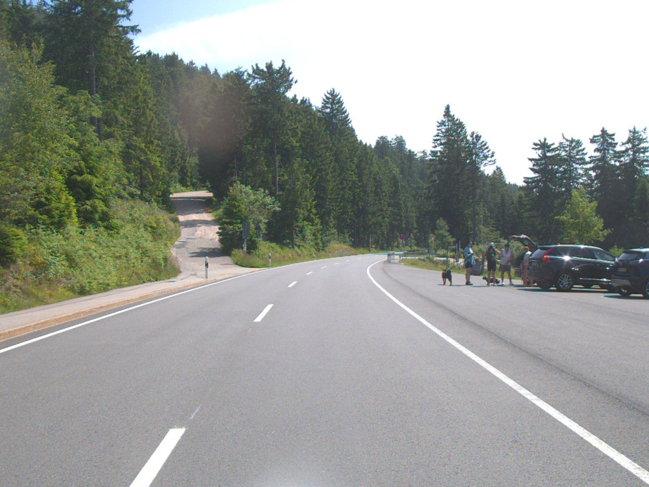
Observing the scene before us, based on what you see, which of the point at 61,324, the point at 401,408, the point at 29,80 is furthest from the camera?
the point at 29,80

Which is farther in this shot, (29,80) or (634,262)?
(634,262)

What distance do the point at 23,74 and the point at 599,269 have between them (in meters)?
20.5

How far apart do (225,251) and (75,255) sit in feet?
112

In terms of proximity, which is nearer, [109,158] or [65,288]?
[65,288]

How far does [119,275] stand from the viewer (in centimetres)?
2725

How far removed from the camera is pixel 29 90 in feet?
64.7

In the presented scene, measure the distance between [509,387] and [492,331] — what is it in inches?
188

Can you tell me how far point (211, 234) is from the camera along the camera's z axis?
237 ft

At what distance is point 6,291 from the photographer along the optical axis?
61.0 ft

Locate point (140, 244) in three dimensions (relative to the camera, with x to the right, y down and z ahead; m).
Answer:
(-9.18, 0.05, 33.99)

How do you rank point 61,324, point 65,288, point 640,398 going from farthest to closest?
point 65,288
point 61,324
point 640,398

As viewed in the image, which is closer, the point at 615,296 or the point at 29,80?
the point at 29,80

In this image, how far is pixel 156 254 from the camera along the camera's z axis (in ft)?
113

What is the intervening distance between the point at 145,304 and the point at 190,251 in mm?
41644

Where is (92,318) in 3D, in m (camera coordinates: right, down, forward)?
(-4.93, 1.52, 14.48)

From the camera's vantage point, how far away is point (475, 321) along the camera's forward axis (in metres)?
13.8

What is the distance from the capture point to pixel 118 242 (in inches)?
1198

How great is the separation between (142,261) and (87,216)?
3.80m

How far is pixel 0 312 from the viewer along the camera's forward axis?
16051 millimetres

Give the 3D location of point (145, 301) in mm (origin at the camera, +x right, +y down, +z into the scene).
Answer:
(-5020, 1567, 19158)

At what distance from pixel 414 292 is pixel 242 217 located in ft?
126

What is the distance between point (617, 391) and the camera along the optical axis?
733 centimetres
